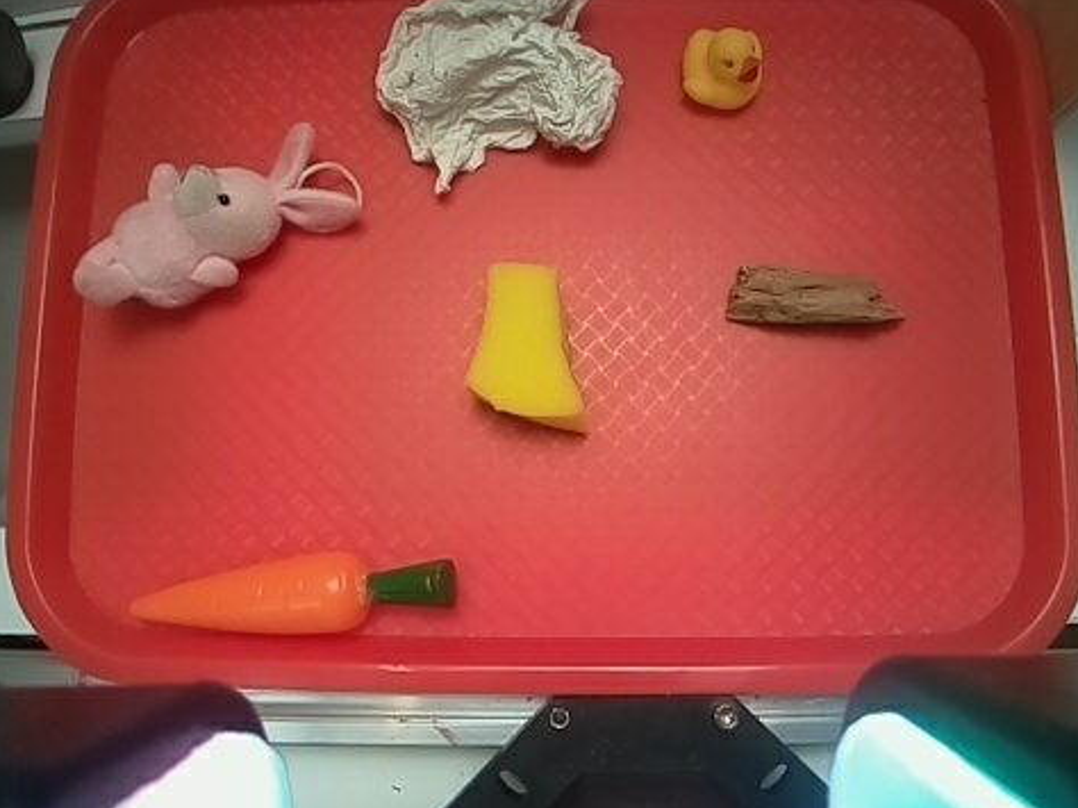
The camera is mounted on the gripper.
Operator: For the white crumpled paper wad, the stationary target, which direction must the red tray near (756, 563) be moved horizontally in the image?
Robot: left
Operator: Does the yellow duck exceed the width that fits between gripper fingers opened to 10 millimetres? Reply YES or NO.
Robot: YES
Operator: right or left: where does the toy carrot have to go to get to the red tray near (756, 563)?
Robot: right
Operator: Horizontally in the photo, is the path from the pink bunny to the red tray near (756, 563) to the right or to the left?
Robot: right
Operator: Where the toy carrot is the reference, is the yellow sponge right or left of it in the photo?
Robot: right
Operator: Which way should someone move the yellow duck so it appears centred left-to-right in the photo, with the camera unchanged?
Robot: left
